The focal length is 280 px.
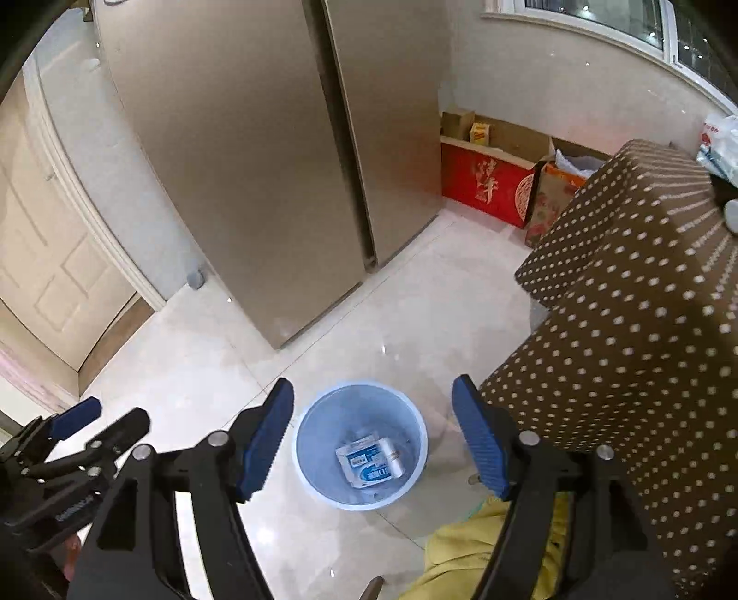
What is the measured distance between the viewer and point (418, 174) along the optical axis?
924mm

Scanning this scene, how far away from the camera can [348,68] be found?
1.631ft

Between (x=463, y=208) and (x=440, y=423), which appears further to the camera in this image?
(x=463, y=208)

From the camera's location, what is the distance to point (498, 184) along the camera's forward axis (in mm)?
1017

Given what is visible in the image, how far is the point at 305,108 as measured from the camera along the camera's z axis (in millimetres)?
504

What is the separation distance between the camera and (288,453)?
27.04 inches

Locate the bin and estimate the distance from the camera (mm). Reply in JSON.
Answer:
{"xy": [302, 442], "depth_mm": 486}

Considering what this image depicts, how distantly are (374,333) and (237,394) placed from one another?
48.9cm

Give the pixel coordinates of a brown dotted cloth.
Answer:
(622, 323)

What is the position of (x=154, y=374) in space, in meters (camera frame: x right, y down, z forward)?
(-0.899, 0.272, 0.907)

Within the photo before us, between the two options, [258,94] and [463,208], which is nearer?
[258,94]

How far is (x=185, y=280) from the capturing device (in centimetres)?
118.0

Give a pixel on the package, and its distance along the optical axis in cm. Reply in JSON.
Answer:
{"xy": [369, 462], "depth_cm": 60.7}

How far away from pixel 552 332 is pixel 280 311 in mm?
742

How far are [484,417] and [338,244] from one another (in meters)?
0.790

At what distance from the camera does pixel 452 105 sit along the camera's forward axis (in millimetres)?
1080

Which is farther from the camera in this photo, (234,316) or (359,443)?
(234,316)

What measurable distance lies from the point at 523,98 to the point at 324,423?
4.493ft

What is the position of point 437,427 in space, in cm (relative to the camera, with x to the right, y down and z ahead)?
(17.4, 30.8, 68.5)

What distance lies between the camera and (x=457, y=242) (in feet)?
3.562
